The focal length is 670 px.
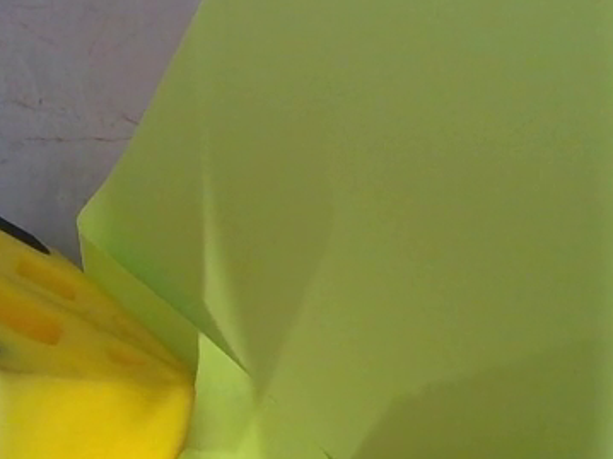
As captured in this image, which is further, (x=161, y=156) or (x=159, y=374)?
(x=161, y=156)

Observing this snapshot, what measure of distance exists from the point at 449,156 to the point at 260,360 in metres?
0.04

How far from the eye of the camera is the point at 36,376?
7.3 cm

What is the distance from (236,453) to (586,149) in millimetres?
65

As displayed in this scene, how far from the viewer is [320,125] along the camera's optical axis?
101mm

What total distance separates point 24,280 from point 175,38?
0.158 feet

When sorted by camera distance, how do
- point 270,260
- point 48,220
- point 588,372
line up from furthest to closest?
1. point 48,220
2. point 270,260
3. point 588,372

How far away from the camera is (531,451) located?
79 mm

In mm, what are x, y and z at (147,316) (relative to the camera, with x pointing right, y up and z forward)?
(-27, -15, 113)

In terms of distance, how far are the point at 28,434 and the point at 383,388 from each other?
0.149 feet

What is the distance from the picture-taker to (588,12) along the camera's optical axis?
8.4 centimetres

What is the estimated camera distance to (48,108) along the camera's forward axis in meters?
0.13

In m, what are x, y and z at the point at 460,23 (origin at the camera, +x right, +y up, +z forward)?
(0.020, 0.027, 0.092)

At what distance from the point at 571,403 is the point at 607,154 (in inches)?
1.18

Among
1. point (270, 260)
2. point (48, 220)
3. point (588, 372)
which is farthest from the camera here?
point (48, 220)

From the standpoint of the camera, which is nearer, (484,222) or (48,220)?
(484,222)

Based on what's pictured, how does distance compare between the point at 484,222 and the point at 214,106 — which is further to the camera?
the point at 214,106

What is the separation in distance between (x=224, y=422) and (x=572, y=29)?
73mm

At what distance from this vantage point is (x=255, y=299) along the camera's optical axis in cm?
10.3

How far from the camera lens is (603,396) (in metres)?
0.08

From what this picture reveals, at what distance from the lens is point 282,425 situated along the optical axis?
0.10 m

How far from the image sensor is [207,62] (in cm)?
11.4

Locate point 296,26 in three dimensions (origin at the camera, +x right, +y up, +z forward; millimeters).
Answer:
(-2, 31, 106)
